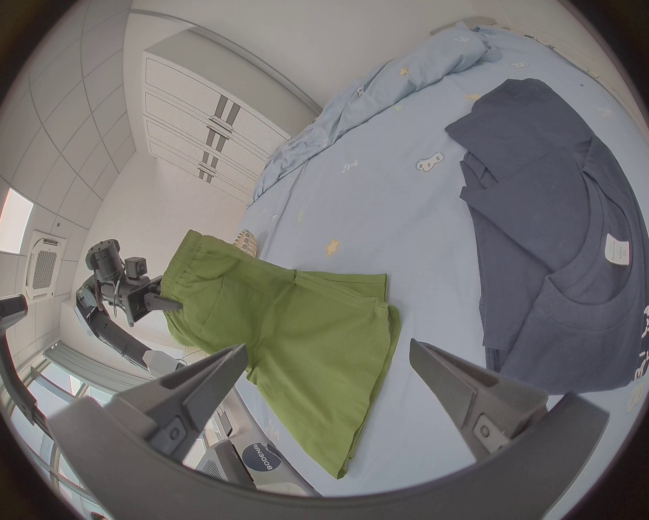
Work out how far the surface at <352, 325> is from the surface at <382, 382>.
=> 8.2 centimeters.
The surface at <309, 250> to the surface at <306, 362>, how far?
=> 24.2 centimeters.
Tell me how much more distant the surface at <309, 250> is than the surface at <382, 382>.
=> 22.9 centimeters.
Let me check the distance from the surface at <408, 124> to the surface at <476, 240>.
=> 33.2 centimeters.
